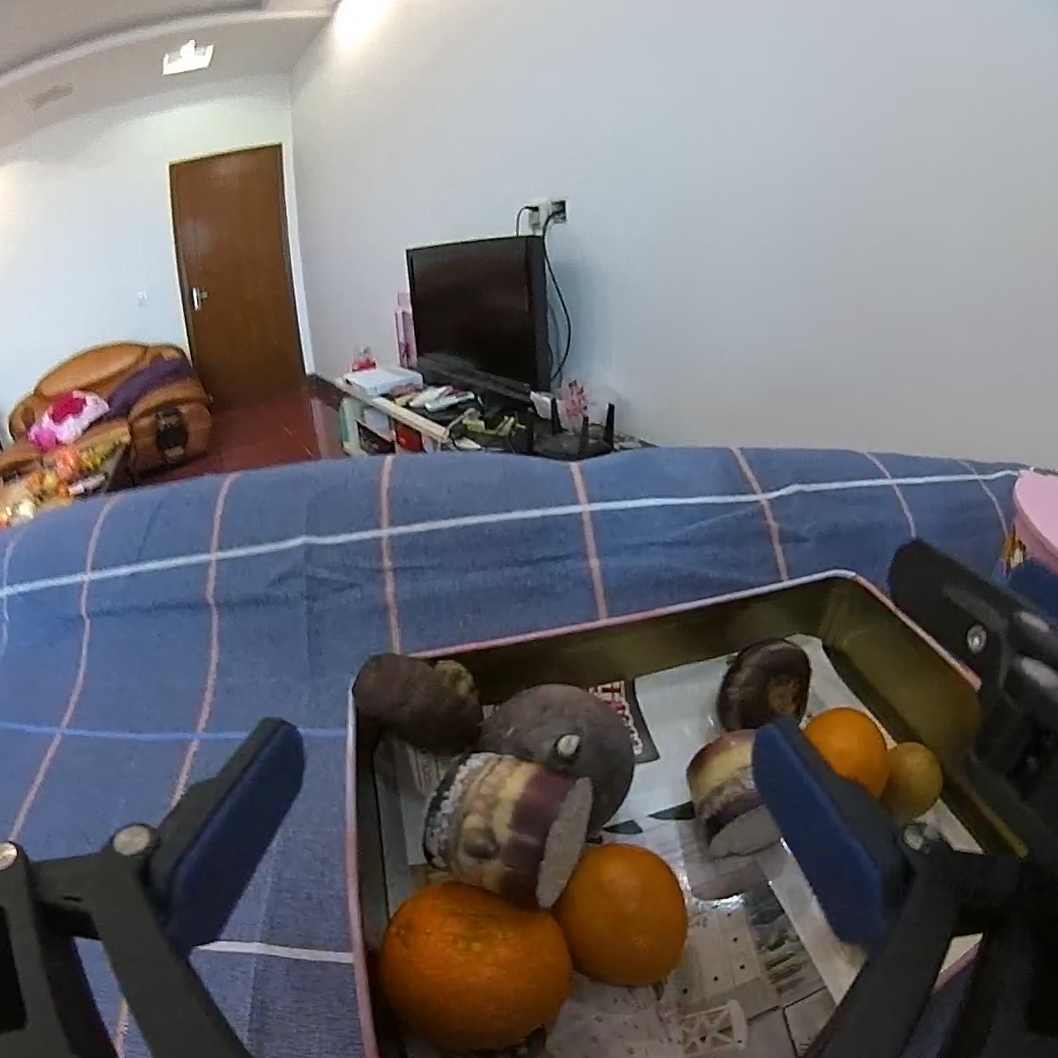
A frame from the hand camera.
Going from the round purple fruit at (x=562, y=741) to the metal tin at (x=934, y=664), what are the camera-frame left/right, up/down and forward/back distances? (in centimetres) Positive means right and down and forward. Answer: (+14.0, -0.6, +2.9)
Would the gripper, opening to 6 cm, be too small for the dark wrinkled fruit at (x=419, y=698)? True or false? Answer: false
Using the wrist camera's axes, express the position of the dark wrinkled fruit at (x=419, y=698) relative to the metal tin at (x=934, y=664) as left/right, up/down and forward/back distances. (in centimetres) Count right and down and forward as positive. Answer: (-17.9, +0.1, -0.8)
